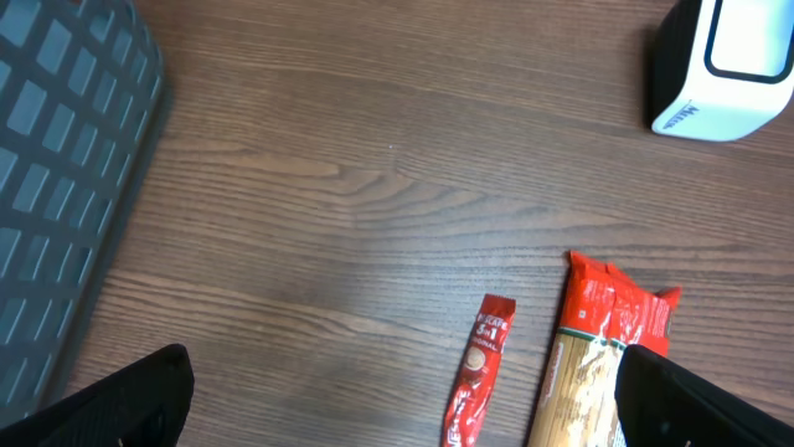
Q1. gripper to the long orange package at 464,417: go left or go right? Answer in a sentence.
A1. That's right.

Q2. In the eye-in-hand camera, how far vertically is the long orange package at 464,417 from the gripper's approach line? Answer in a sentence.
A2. The long orange package at 464,417 is 194 mm down.

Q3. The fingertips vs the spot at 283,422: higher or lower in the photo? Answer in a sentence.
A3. In the photo, the fingertips appear higher than the spot at 283,422.

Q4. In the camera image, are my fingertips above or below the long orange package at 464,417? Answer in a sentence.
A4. The fingertips appear above the long orange package at 464,417 in the camera image.

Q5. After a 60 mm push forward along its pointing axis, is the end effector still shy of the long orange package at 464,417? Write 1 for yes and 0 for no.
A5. 1

